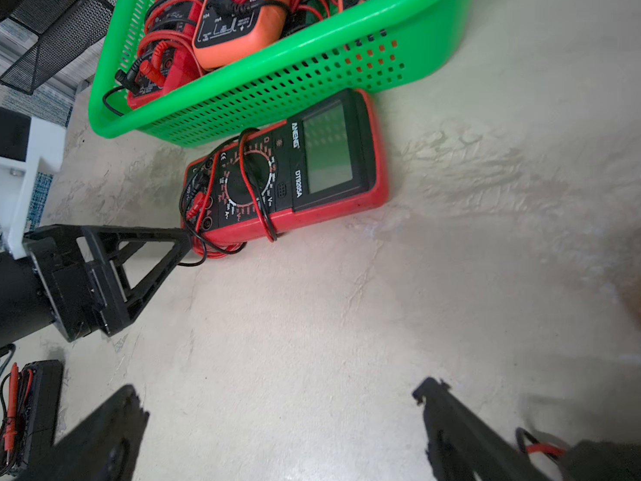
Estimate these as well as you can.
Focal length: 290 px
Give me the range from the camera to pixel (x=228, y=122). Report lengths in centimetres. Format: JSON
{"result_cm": 27.0}
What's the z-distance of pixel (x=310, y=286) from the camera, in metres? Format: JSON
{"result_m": 0.235}
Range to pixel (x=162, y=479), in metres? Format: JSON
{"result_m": 0.249}
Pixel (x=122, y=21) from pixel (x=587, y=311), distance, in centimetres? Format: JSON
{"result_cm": 47.4}
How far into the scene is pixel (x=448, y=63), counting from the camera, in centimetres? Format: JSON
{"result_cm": 23.1}
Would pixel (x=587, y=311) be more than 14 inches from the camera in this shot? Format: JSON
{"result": false}
